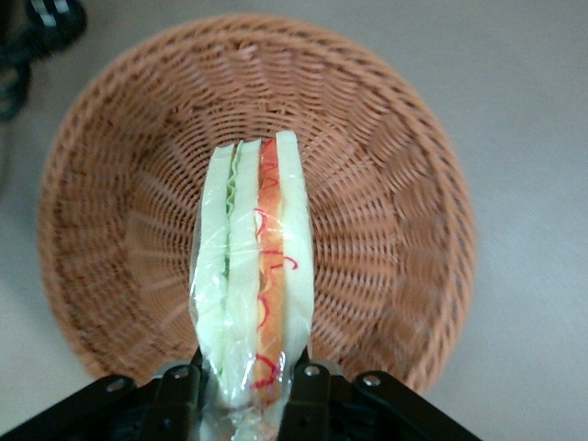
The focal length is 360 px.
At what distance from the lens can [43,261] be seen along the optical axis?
0.25 meters

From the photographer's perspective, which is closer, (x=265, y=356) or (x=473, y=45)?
(x=265, y=356)

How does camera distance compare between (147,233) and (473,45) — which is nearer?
(473,45)

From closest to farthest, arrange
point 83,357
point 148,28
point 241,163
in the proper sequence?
point 241,163
point 83,357
point 148,28

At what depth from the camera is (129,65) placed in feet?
0.73

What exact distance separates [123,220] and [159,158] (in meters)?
0.06

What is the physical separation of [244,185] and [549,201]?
8.49 inches

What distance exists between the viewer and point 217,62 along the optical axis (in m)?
0.23

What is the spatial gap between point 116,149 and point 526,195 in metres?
0.29

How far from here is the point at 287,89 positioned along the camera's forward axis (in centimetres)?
24.5

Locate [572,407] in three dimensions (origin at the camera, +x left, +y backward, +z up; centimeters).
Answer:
(-19.7, -25.3, -13.0)

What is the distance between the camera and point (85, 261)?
26.8 centimetres

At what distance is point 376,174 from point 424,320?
0.10 m

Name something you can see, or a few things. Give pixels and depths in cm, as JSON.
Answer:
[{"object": "sandwich", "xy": [254, 299], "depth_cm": 12.4}, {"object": "basket", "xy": [404, 211], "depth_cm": 24.3}]

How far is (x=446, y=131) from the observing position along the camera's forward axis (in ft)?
0.81

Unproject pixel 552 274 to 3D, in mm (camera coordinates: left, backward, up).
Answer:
(-178, -246, -34)

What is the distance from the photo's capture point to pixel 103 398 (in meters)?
0.10

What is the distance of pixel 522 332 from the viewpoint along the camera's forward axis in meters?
0.25
